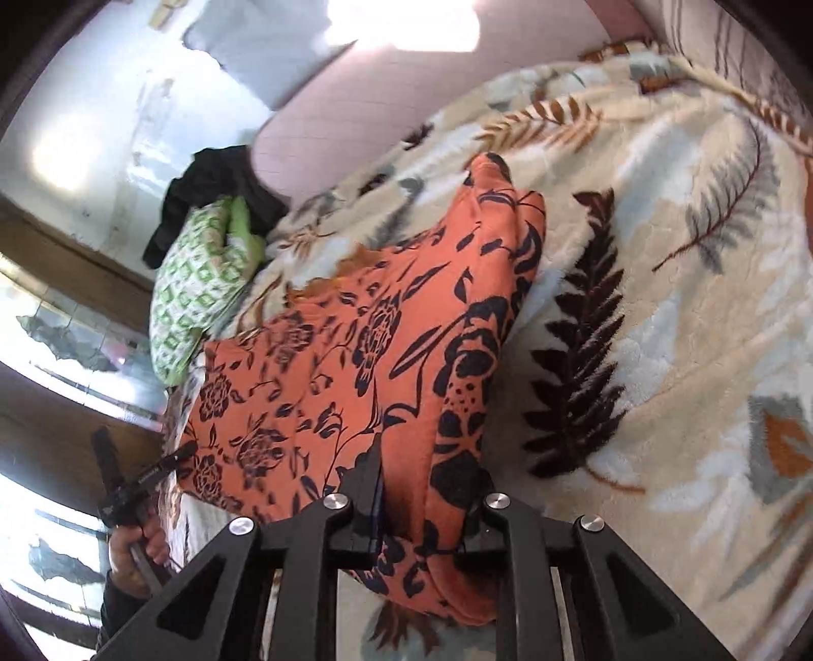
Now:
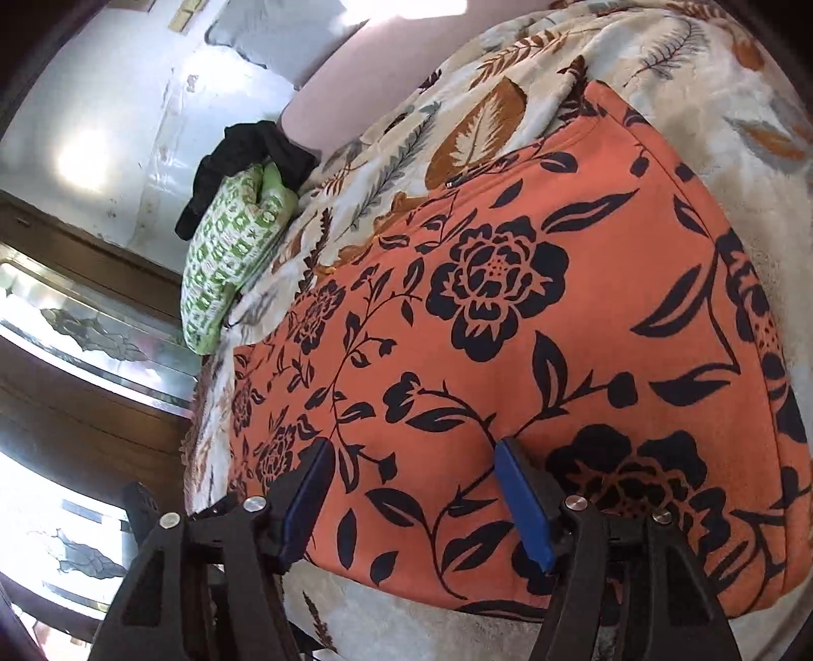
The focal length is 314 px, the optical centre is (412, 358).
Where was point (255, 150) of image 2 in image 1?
[223, 182]
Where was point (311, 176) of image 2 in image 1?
[280, 225]
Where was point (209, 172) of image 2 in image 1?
[177, 200]
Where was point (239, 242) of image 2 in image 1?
[204, 293]
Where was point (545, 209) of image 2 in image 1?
hidden
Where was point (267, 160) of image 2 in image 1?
[236, 192]
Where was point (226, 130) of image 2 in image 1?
[195, 155]
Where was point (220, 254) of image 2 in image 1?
[186, 302]
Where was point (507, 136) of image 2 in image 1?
hidden
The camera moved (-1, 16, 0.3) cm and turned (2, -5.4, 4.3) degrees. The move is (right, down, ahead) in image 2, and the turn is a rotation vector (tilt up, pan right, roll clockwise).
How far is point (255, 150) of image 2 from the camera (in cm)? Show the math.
Match in image 1: (223, 182)
Lens distortion: too large to triangulate
Depth ≈ 54.2 cm
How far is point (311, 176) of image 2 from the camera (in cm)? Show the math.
Match in image 1: (280, 225)
Lens distortion: too large to triangulate
Depth ≈ 54.7 cm
